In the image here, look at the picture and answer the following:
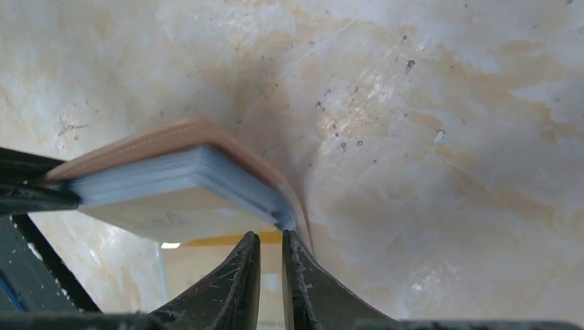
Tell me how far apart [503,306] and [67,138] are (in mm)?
264

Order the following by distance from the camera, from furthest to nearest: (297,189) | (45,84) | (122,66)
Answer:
(45,84)
(122,66)
(297,189)

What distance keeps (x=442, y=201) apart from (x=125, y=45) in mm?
183

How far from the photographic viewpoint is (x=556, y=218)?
0.15 metres

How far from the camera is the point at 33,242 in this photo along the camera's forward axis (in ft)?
0.99

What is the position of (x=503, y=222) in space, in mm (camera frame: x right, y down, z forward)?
(81, 22, 154)

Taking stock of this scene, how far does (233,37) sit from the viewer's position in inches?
7.56

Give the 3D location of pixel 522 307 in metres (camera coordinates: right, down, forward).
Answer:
(0.090, 0.056, 0.156)

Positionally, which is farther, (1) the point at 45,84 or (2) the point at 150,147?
(1) the point at 45,84

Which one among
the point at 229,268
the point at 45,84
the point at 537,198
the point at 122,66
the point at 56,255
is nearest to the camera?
the point at 229,268

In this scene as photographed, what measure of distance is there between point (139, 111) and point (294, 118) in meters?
0.10

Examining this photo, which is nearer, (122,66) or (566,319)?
(566,319)

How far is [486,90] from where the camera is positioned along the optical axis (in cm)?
15.0

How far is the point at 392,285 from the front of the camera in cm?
17.9

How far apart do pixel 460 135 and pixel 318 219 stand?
72 mm

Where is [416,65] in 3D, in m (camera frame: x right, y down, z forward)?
(0.048, -0.039, 0.159)

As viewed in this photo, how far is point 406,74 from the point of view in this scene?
0.528 feet

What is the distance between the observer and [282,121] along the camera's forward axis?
18.8 cm

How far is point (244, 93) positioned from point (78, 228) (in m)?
0.17

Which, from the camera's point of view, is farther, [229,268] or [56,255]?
[56,255]

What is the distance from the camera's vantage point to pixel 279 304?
188 millimetres

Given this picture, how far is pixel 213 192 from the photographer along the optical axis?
0.15 m

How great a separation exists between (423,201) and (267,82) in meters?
0.09
